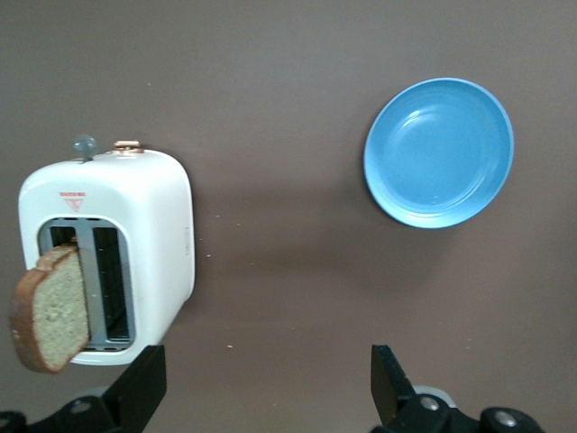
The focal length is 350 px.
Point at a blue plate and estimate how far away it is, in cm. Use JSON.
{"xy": [439, 146], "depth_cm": 47.9}
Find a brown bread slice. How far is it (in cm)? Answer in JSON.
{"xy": [49, 317], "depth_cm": 30.9}
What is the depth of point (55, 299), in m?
0.317
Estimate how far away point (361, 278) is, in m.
0.535
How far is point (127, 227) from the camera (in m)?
0.338
